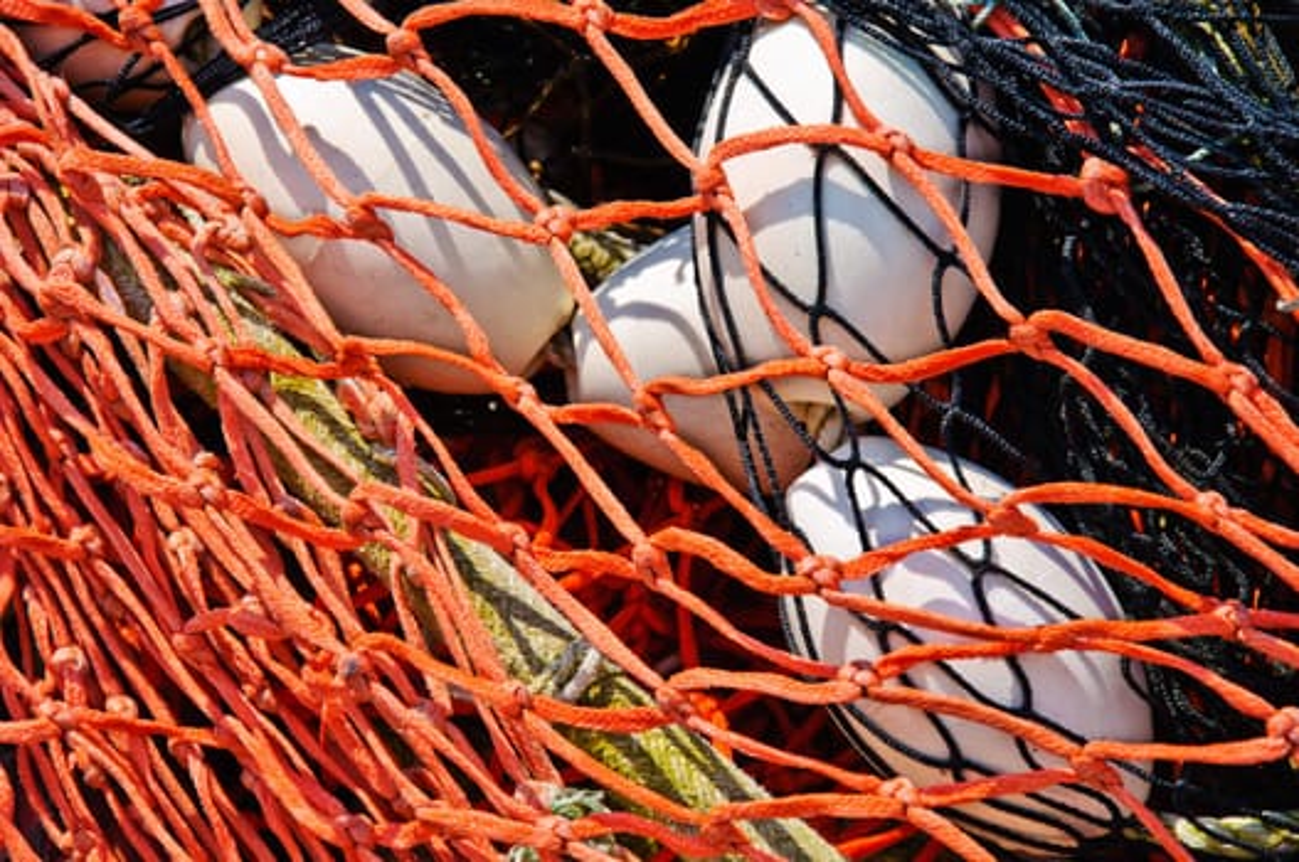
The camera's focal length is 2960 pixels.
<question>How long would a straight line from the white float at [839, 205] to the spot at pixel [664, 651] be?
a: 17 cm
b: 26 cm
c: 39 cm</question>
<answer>a</answer>
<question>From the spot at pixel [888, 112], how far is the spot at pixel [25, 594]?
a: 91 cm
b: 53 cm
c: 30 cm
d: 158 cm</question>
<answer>c</answer>
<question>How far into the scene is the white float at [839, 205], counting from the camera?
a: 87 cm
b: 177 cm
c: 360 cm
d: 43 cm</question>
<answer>a</answer>
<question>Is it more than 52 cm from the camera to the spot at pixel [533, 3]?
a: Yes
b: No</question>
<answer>a</answer>
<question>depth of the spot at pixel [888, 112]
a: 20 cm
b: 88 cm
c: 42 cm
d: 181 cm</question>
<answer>b</answer>
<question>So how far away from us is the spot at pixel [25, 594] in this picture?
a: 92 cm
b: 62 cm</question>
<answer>a</answer>
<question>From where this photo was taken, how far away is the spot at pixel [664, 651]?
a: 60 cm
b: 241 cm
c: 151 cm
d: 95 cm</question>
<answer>d</answer>
